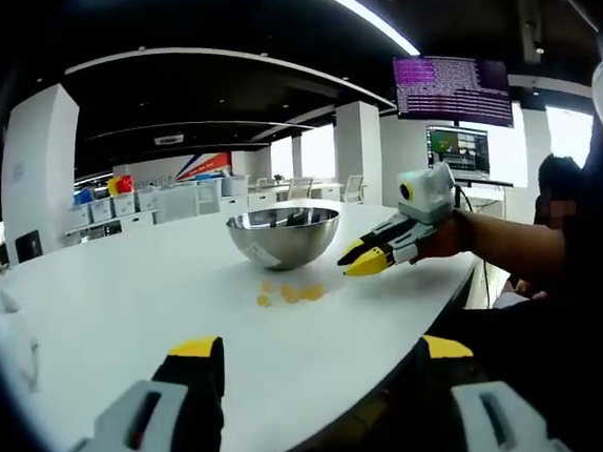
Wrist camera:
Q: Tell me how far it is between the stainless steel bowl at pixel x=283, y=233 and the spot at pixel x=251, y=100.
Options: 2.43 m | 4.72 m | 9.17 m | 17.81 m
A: 4.72 m
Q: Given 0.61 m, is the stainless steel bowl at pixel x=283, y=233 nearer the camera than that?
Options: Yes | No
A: Yes
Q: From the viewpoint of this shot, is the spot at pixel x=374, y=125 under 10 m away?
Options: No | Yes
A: Yes
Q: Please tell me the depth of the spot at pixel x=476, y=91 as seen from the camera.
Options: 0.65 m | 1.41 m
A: 0.65 m
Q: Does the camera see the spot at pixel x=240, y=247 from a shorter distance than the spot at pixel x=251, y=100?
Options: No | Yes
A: Yes
